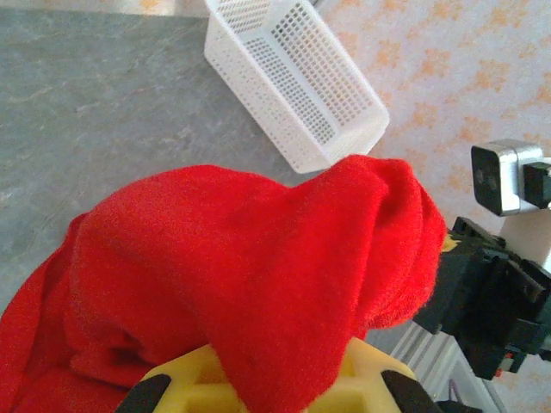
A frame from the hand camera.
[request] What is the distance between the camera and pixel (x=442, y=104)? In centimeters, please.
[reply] 62.9 cm.
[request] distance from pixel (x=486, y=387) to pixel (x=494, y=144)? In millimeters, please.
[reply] 743 mm.
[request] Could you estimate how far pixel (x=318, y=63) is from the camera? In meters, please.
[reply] 0.692 m.
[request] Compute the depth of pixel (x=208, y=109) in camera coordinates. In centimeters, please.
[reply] 55.3 cm.
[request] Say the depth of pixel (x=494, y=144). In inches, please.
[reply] 8.1 in.
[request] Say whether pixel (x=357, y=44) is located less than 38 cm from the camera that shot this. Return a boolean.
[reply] False
